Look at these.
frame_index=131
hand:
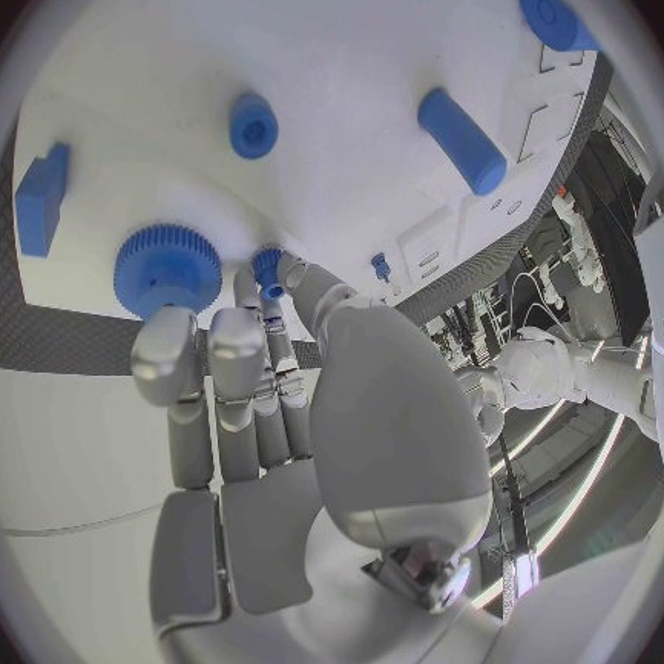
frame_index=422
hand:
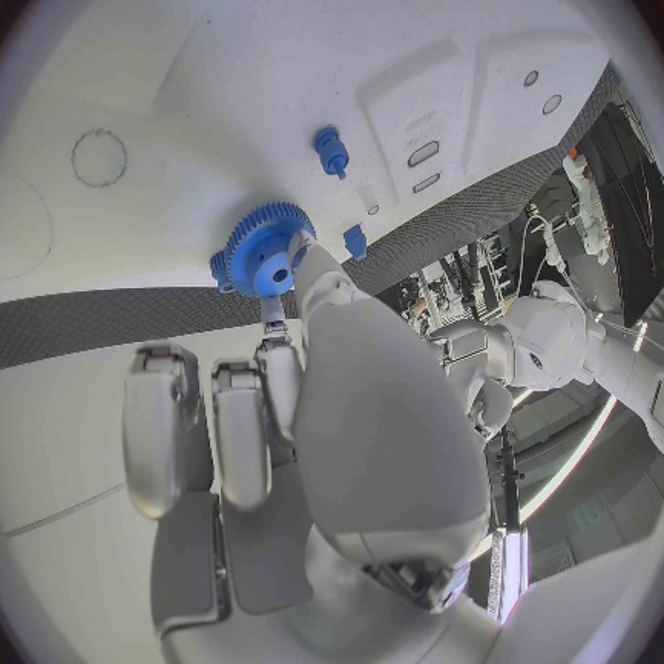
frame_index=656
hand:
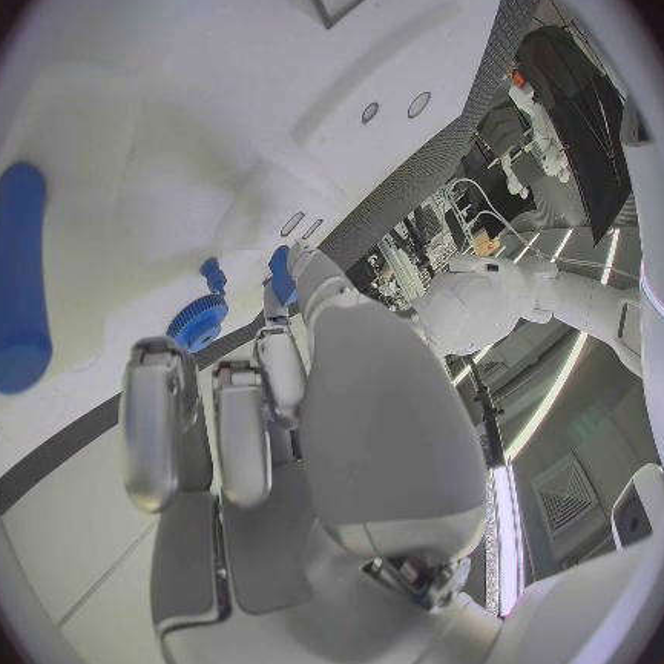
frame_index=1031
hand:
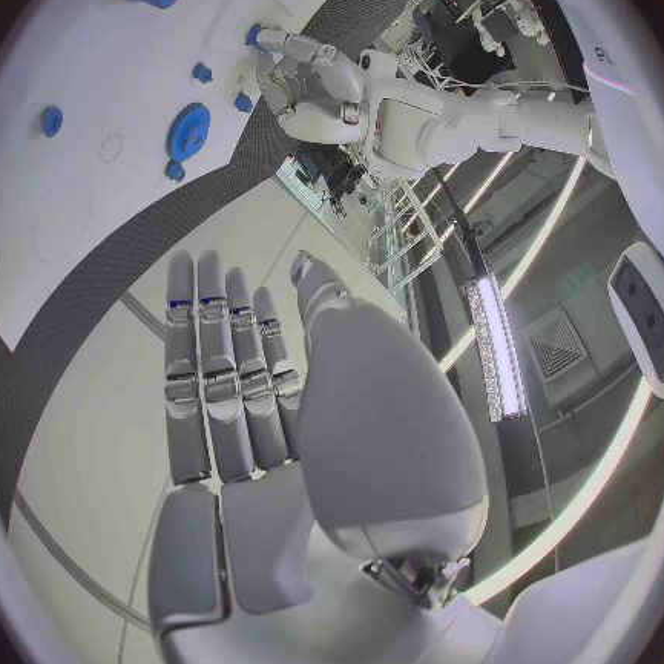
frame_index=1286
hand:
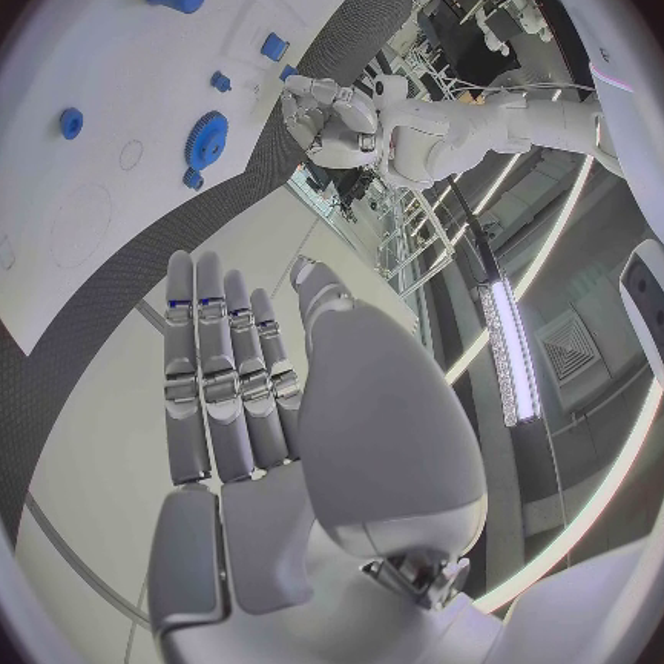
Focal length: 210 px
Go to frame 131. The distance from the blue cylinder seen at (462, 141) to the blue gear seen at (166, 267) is 13 cm.
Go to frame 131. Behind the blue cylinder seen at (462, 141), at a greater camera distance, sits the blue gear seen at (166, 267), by 2 cm.
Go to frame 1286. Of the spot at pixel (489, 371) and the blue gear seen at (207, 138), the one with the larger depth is the spot at pixel (489, 371).
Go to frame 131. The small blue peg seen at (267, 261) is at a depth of 12 cm.
